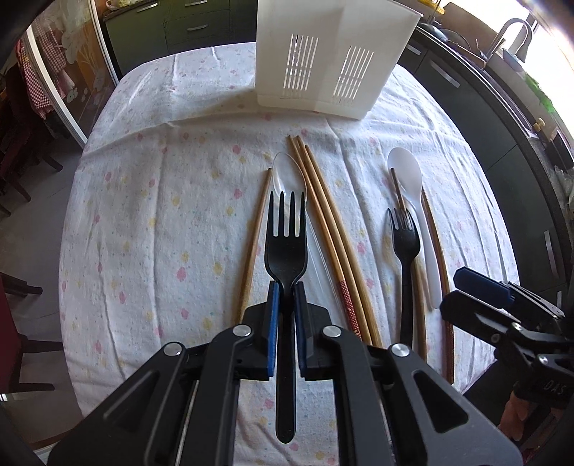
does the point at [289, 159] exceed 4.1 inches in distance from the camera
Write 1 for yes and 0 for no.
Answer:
1
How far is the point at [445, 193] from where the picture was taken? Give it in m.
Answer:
0.212 meters
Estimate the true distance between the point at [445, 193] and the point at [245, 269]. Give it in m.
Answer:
0.240 meters
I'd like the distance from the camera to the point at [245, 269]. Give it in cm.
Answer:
15.8 centimeters
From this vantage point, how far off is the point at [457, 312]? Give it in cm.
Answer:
8.8 centimeters
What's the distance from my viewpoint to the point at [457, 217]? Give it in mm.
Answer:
203 millimeters
